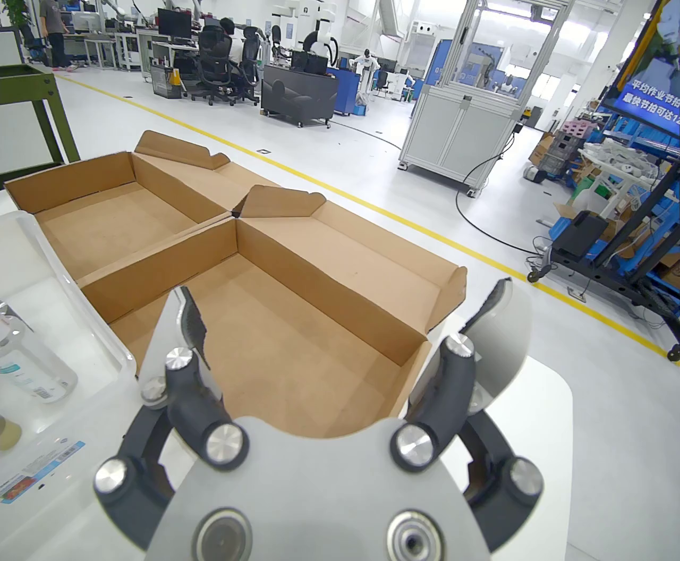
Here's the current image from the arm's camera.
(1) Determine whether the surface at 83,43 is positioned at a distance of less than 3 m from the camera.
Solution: no
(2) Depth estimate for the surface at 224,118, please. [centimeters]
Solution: roughly 317.5 cm
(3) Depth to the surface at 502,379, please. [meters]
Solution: roughly 0.083 m
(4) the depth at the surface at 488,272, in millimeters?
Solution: roughly 1681 mm
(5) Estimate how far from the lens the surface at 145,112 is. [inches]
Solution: roughly 111.2 in
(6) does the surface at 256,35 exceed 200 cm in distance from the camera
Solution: yes
